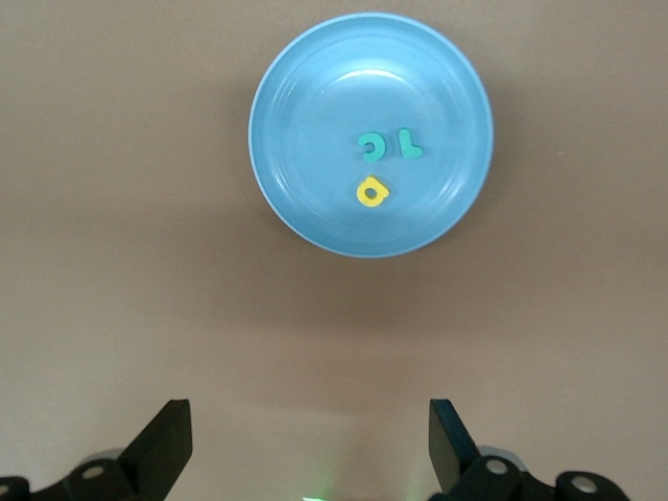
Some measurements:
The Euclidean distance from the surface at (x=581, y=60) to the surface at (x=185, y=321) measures 0.456 m.
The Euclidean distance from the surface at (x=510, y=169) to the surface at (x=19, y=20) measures 0.431 m.
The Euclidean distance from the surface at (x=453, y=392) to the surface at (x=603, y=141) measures 0.304 m.
